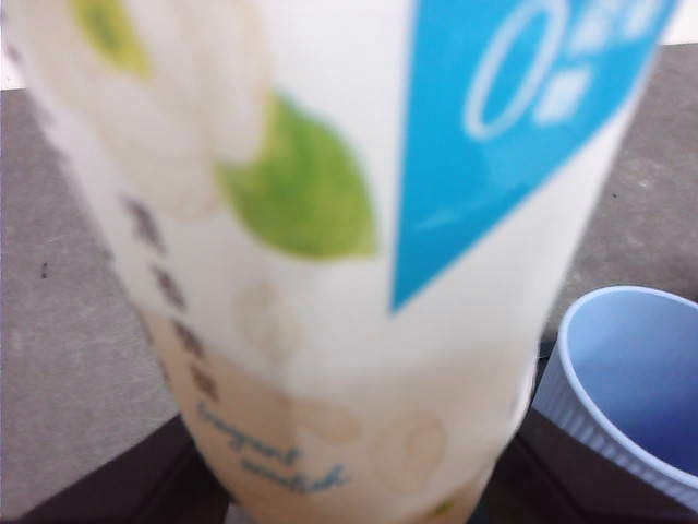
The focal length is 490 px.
i need the depth for the spot at pixel (257, 412)
Measure in centimetres. A rough figure will do. Say it as you would aloud. Answer: six centimetres
How far away does the blue cup located at (627, 383) sit from the point where this was shot? Measure in centimetres. A rough figure will do. Say it as you would aloud. Answer: twenty-three centimetres
depth of the spot at pixel (405, 452)
Measure in centimetres. A rough figure will do. Say it as you would aloud. Answer: seven centimetres
